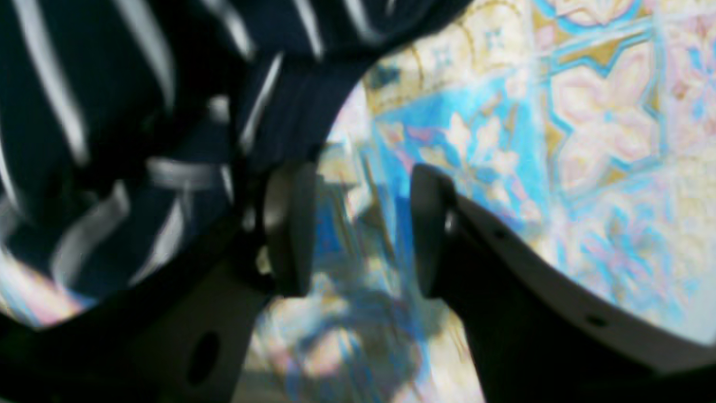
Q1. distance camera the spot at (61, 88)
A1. 0.115m.

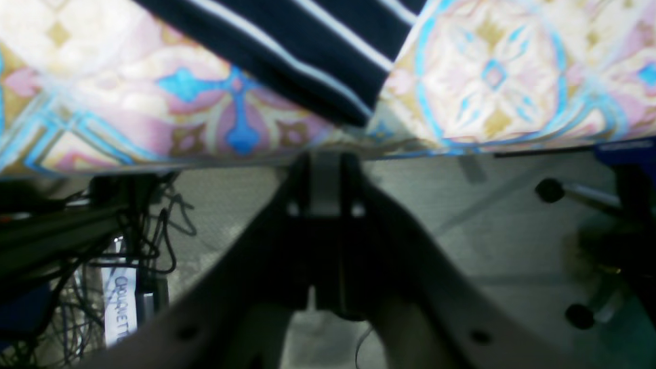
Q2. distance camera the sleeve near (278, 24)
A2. 0.156m.

